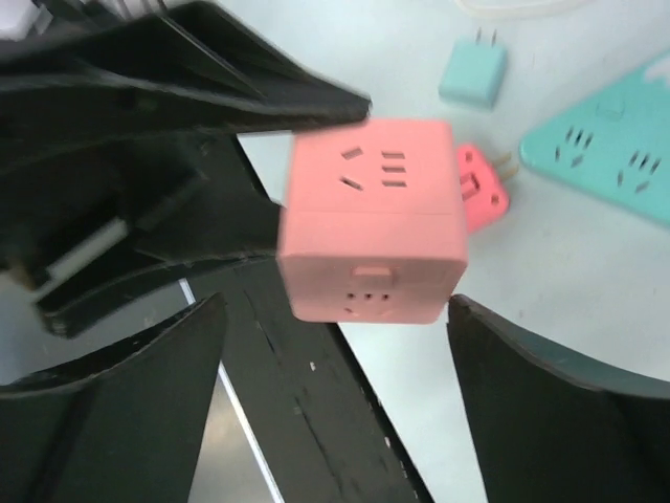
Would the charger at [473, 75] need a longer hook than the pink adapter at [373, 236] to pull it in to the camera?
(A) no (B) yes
B
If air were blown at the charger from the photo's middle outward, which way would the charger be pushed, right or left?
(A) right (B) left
A
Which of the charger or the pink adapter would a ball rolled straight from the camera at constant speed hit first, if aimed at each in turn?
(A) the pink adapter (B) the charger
A
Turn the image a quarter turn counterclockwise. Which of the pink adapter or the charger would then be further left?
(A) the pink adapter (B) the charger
B
